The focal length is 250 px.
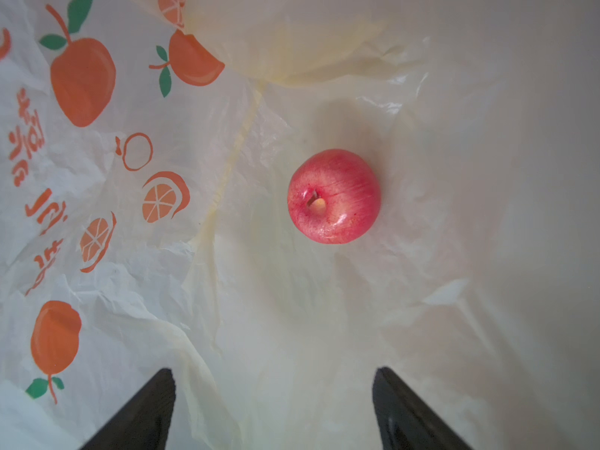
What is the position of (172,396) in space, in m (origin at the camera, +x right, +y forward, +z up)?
(-0.046, 0.084, -0.058)

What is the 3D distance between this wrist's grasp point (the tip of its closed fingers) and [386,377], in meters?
0.041

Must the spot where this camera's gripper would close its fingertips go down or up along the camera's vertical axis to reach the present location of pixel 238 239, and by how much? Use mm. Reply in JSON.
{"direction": "up", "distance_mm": 41}

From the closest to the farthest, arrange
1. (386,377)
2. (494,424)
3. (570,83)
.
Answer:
(386,377) → (570,83) → (494,424)

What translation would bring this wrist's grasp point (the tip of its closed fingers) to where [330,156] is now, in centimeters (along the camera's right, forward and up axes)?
(3.0, 7.4, 9.5)

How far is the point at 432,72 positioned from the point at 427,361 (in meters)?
0.181

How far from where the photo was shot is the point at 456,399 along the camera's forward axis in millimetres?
176

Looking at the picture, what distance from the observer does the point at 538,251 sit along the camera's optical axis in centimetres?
14.4

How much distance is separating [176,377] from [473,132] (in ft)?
1.035

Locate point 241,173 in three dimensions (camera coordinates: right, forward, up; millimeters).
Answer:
(-60, 250, 47)

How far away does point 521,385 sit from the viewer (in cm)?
15.2

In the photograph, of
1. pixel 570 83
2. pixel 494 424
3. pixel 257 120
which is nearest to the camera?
pixel 570 83

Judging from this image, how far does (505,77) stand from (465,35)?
1.28 inches

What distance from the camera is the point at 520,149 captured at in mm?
146

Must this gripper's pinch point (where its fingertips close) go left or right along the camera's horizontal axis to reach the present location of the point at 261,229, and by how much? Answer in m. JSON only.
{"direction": "left", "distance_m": 0.028}

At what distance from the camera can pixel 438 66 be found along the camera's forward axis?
6.61 inches

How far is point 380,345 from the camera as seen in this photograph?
20.9 cm

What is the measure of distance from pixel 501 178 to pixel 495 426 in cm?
14.0

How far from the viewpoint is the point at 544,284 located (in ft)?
0.472

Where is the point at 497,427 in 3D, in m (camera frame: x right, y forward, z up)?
(0.119, 0.161, -0.115)

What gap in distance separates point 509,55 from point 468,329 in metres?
0.145

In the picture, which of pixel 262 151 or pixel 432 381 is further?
pixel 262 151

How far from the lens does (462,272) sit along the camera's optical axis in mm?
168

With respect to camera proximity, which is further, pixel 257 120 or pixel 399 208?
pixel 257 120

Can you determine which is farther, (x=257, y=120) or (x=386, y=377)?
(x=257, y=120)

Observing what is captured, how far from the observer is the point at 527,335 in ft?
0.489
